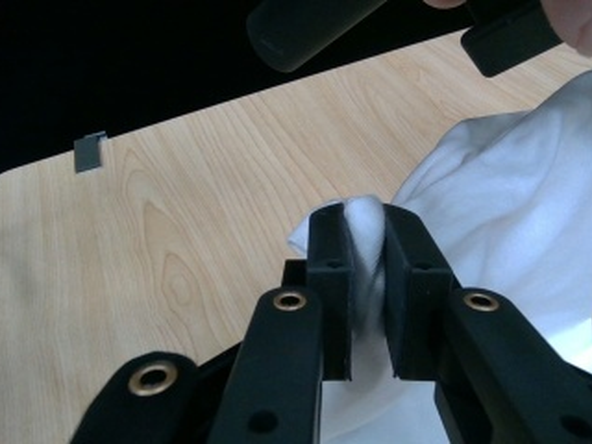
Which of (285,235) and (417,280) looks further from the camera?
(285,235)

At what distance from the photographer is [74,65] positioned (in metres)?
0.774

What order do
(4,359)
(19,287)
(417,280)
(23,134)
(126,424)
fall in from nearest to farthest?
(126,424) → (417,280) → (4,359) → (19,287) → (23,134)

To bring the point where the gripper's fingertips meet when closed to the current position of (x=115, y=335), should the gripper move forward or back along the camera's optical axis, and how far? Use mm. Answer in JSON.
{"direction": "forward", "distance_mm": 138}

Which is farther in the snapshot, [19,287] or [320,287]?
[19,287]

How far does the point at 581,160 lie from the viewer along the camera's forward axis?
0.377 feet

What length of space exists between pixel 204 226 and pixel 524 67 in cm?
36.6

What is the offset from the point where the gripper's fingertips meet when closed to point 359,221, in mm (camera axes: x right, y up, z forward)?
(0, 7, -14)

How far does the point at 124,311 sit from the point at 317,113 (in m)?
0.236

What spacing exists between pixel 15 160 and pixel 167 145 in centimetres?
72.5

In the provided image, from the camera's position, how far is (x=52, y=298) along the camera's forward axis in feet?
0.885

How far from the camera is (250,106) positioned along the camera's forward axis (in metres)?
0.392

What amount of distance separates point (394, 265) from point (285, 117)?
312 mm

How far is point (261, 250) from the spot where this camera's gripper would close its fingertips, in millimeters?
175

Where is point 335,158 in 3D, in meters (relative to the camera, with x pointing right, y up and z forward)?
(0.034, 0.054, 0.337)

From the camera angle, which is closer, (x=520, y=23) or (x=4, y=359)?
(x=520, y=23)

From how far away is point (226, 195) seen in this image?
31.8 centimetres

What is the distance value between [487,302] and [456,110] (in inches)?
13.45

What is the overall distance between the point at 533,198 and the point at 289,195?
0.215 metres

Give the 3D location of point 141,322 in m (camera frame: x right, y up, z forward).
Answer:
(-0.095, -0.062, 0.254)

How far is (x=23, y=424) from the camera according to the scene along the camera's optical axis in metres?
0.221

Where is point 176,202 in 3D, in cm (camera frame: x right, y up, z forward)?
(-9.2, 1.5, 31.7)

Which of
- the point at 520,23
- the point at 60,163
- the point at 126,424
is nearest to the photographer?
the point at 126,424

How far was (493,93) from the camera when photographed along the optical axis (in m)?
0.382

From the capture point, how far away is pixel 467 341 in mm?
62

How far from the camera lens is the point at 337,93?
1.306 feet

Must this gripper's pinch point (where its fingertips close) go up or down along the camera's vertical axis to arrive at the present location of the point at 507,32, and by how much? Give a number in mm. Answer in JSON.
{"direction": "up", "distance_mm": 60}
